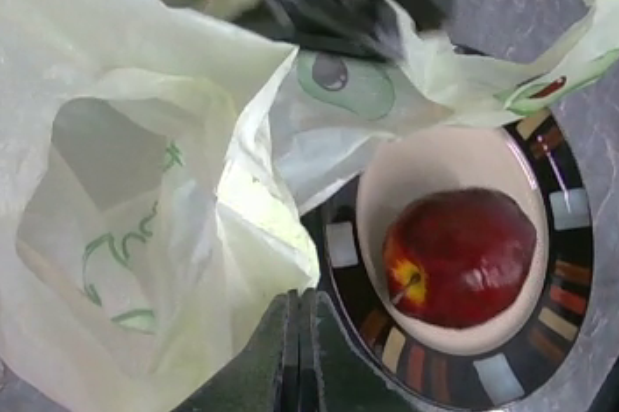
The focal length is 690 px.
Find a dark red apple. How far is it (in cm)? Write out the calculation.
Location: (460, 246)
Edge pixels: (383, 258), (532, 258)
Size in pixels = 532 - 383 = 149 px
Real size ~ 7.8 cm
Depth = focal length * real size / size in pixels = 690 * 7.8 / 149 = 36.1 cm
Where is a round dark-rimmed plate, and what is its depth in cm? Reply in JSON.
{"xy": [451, 377], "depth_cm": 39.5}
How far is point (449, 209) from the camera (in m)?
0.356
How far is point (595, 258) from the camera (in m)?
0.511
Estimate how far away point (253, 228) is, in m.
0.143
